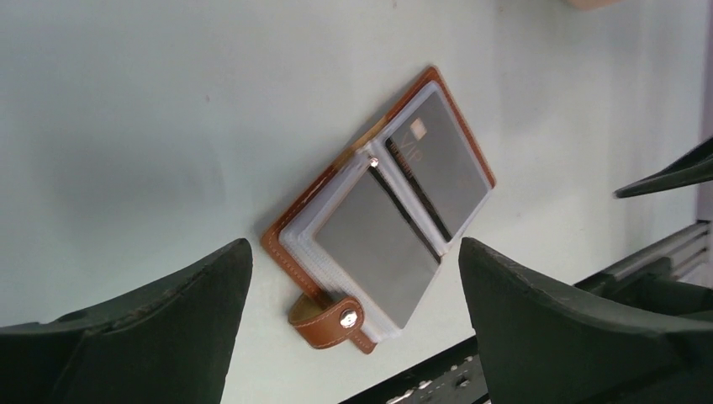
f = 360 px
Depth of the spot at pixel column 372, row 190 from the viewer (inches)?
7.7 in
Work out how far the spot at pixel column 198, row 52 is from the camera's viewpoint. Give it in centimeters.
15.6 cm
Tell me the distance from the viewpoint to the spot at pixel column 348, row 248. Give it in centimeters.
18.8 cm
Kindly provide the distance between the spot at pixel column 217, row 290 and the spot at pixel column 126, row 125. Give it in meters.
0.082 m
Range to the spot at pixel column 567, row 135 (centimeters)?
33.8 cm
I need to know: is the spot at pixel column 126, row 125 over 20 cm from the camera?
no
